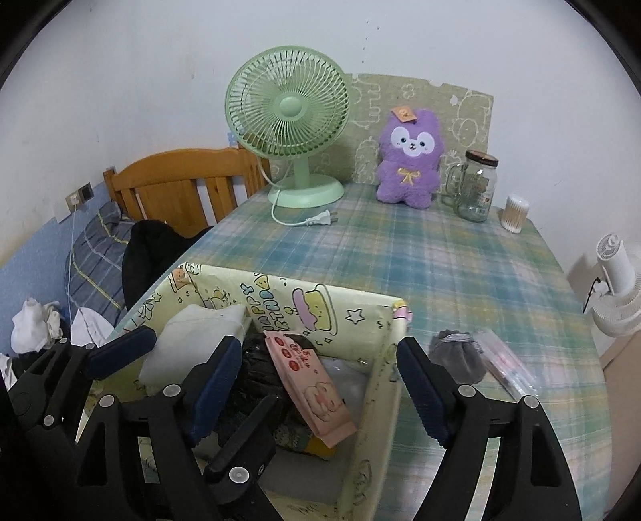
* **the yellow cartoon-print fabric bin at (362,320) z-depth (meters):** 0.174
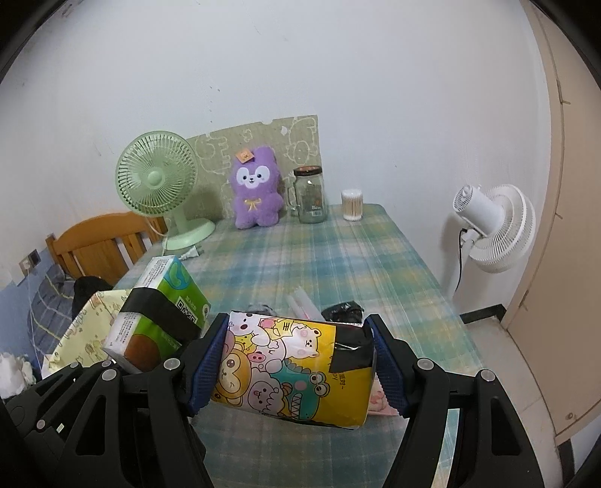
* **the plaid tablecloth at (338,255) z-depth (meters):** 0.452
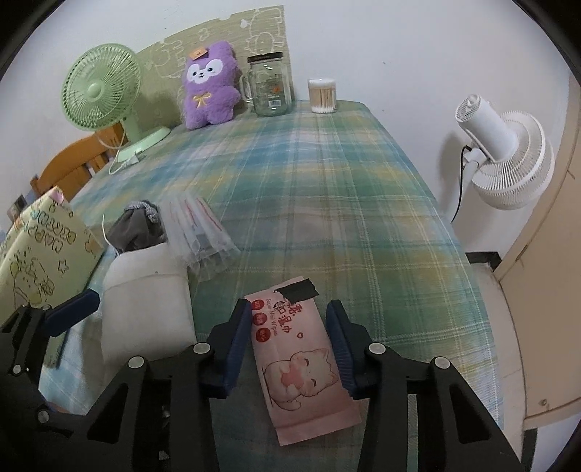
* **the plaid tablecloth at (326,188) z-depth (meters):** 0.207
